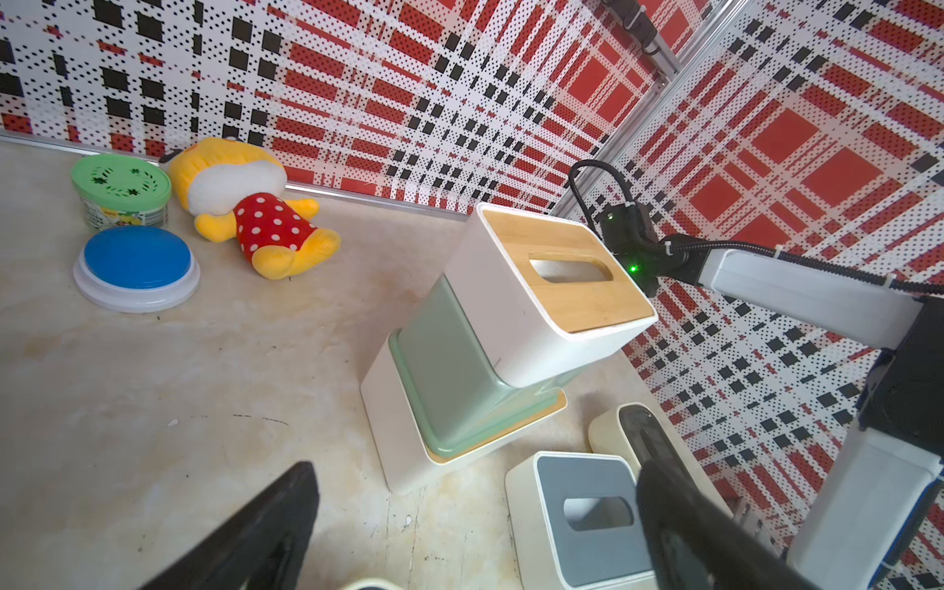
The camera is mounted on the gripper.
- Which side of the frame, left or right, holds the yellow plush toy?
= left
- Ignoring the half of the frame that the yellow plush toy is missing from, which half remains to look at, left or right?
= left
